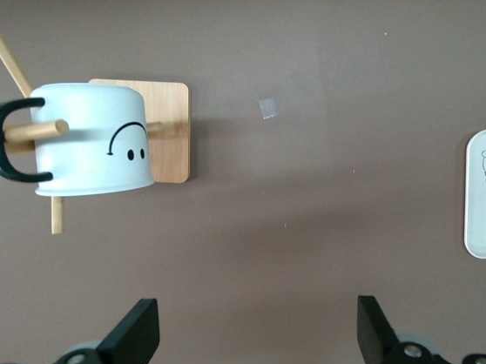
Query: Determine if the black handle is positioned left of the end effector.
Result: Yes.
Query: Quick one: lateral offset from the jaws to the cup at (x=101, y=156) (millimetres)? No need to be exact. Leave out the unit. Use signs: + is right.
Result: -131
Query: In the hand cam, gripper up or down to aim squarely at the cup?
Result: up
Query: Depth reading at the cup (millimetres)? No need to be exact. Leave out the unit.
Result: 264
